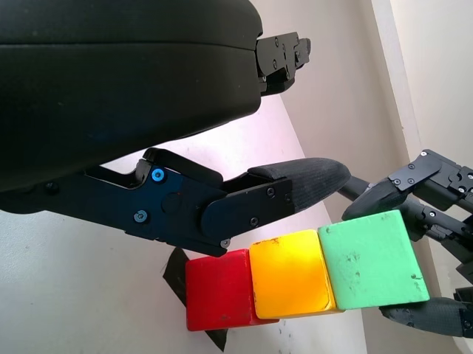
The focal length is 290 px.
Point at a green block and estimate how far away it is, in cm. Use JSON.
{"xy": [368, 252], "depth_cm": 15.6}
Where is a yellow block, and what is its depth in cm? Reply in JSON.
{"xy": [291, 280], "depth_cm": 16.5}
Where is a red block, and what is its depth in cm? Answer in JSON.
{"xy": [219, 285], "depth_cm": 18.2}
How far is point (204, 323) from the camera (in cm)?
17.9
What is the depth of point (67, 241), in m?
0.138
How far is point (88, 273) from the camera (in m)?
0.142
